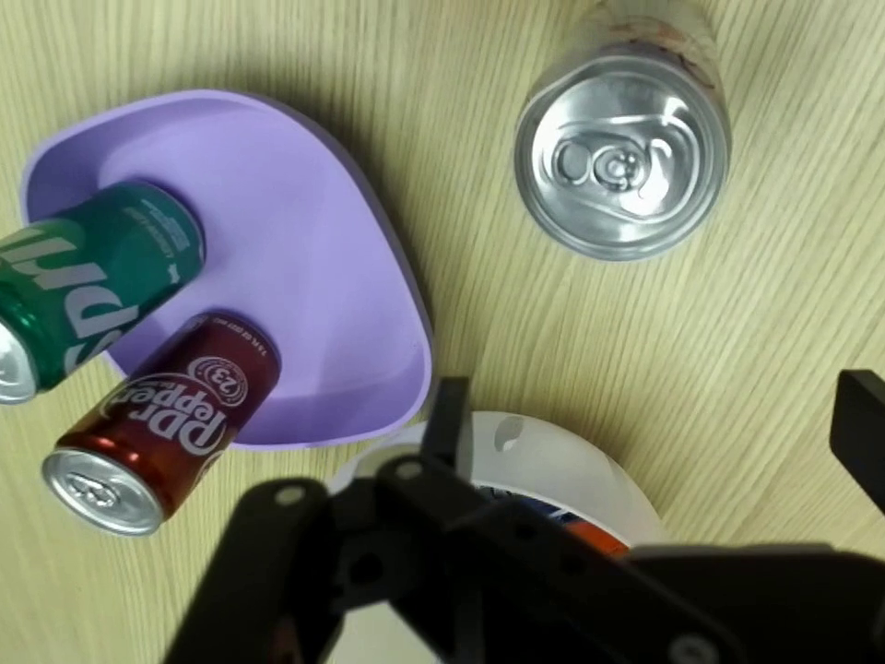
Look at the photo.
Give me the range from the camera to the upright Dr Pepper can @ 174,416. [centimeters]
~29.8 cm
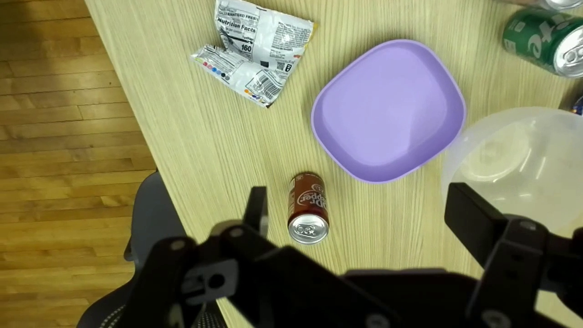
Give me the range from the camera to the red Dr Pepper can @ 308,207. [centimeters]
~44.2 cm
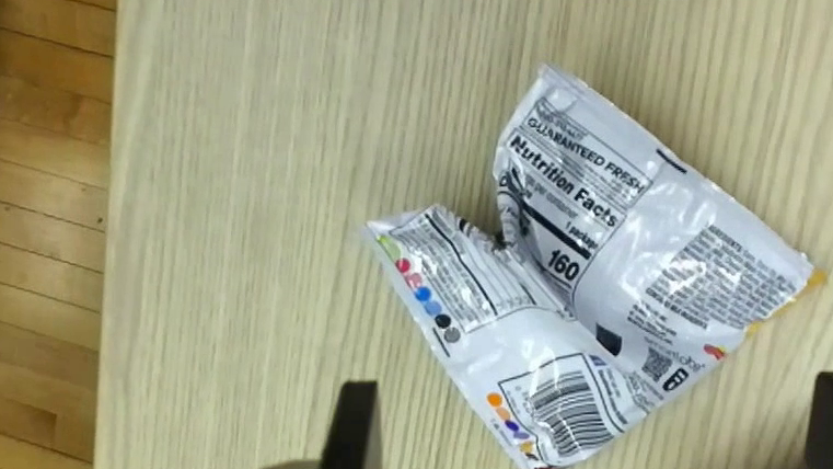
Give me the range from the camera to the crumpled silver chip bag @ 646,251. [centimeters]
~26.9 cm
